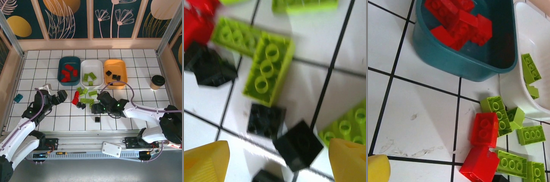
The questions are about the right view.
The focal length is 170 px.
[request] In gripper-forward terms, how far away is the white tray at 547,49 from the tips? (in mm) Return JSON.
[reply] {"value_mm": 364}
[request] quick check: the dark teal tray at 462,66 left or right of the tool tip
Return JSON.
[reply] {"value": "left"}
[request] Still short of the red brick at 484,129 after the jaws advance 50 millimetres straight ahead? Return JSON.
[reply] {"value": true}
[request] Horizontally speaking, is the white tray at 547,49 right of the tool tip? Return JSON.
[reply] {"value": true}
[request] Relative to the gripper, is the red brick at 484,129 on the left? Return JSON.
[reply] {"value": false}
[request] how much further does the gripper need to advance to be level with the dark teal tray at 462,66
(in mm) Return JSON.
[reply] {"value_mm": 159}
